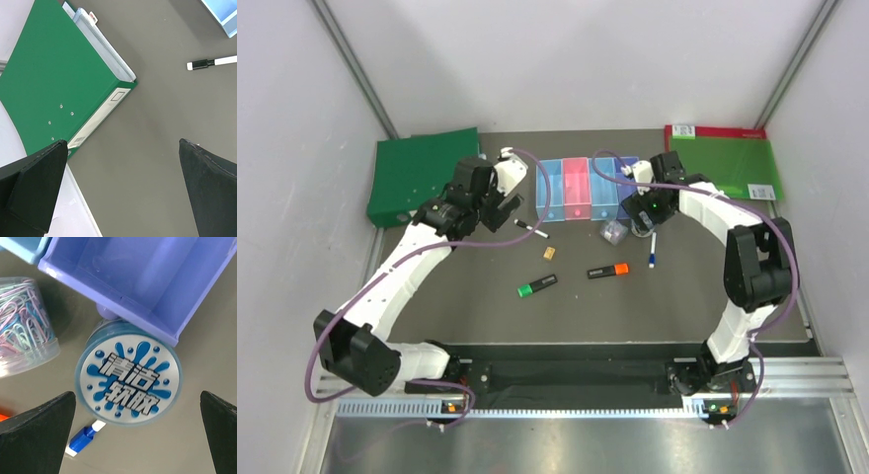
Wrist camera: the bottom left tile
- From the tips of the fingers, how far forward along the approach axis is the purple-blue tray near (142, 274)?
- ~81 mm
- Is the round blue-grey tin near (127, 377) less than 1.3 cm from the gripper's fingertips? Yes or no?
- no
